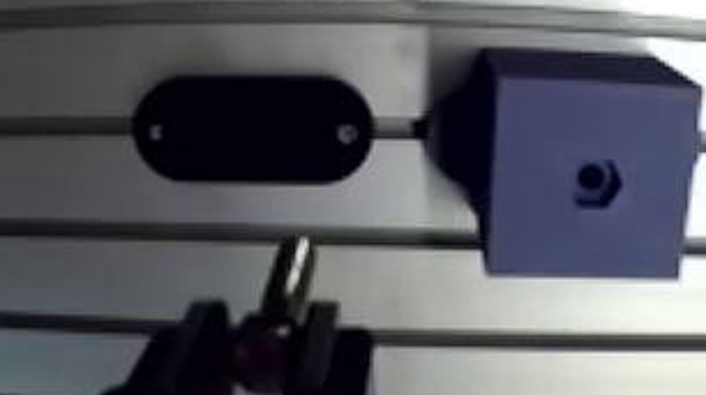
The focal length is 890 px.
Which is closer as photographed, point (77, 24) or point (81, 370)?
point (77, 24)

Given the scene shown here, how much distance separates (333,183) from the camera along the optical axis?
0.376 m

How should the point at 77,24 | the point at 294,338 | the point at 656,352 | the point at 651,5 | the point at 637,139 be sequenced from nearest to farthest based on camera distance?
the point at 294,338
the point at 637,139
the point at 651,5
the point at 77,24
the point at 656,352

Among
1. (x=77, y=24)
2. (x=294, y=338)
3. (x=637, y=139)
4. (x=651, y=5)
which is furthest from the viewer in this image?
(x=77, y=24)

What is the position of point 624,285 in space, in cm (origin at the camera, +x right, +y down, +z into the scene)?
(12.5, 4.0, 39.4)

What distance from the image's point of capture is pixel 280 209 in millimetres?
395

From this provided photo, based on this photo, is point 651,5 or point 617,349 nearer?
point 651,5

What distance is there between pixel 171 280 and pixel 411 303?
0.113 m

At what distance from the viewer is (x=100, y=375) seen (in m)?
0.429

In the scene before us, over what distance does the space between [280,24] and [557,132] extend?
13.1 centimetres

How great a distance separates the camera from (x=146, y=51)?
14.82 inches

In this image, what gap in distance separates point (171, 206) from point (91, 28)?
0.290 ft

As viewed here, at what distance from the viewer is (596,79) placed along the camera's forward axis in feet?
0.984

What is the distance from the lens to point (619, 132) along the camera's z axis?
0.301 metres

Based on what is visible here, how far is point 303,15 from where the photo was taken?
1.222 feet

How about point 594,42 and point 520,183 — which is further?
point 594,42

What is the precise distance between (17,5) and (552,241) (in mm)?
253

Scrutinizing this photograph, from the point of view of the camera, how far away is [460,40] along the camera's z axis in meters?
0.365

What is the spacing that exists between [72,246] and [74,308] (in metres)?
0.032

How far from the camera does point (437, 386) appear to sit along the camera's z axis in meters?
0.418

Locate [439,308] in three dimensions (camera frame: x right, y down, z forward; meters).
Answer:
(0.040, 0.051, 0.404)

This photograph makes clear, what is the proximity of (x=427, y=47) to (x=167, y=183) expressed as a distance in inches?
5.15

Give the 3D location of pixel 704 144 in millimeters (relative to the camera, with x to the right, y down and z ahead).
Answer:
(157, -25, 376)
